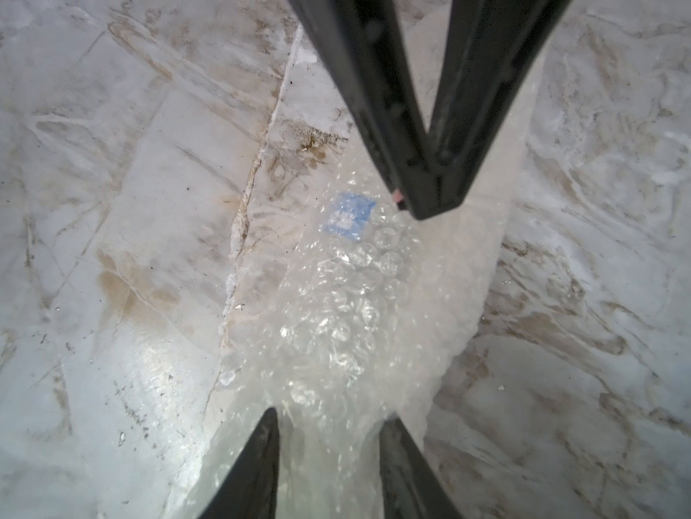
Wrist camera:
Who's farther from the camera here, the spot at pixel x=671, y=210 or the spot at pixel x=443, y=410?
The spot at pixel x=671, y=210 lies farther out.
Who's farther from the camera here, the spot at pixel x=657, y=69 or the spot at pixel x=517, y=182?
The spot at pixel x=657, y=69 lies farther out.
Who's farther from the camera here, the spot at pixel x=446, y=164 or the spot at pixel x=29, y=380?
The spot at pixel x=29, y=380 lies farther out.
